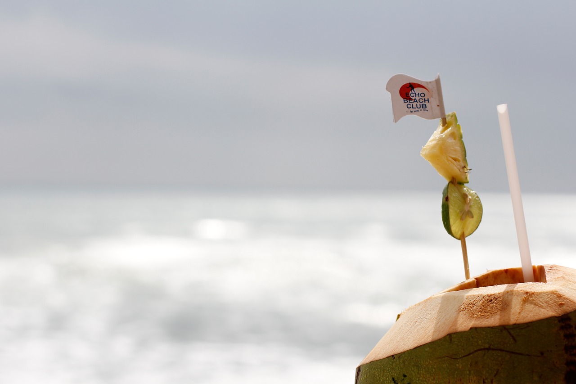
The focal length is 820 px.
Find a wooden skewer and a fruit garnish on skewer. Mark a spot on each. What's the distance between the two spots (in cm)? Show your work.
Wooden skewer: at (465, 256), depth ≈ 45.8 cm
Fruit garnish on skewer: at (456, 178), depth ≈ 45.4 cm
Offset in the image plane ≈ 4.4 cm
Depth offset = 45.8 − 45.4 = 0.4 cm
Straight-line distance = √(offset in the image plane² + depth offset²) = √(4.4² + 0.4²) = 4.4 cm
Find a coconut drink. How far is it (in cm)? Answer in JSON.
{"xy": [479, 303], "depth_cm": 38.9}
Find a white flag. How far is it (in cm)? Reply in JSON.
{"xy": [416, 97], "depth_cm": 45.9}
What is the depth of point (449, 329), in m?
0.389
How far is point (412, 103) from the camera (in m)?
0.459
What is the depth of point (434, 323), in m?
0.399
